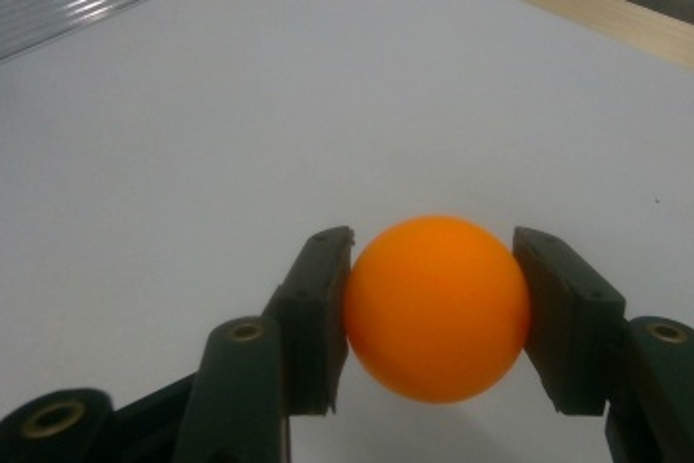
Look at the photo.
To fit around the orange ball, the fingers should spread 3.6cm.
In camera coordinates, the orange ball has a depth of 7.6cm.
